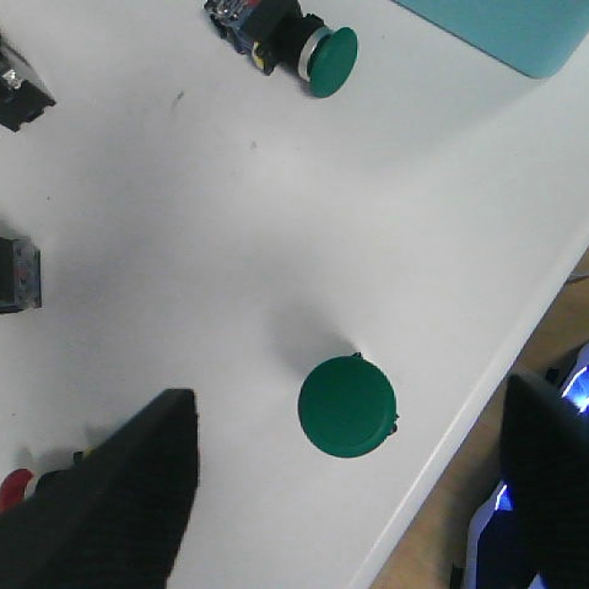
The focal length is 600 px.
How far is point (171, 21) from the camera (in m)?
0.349
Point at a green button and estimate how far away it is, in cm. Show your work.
Location: (347, 405)
Edges: (324, 361), (369, 452)
Apparent size = sqrt((369 - 324)**2 + (452 - 361)**2) = 102 px
True size ~ 3.8 cm
Depth = focal length * true size / apparent size = 600 * 3.8 / 102 = 22.4 cm
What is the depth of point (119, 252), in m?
0.328
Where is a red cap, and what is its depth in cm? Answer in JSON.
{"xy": [12, 487], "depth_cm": 28.0}
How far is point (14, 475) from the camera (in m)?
0.286
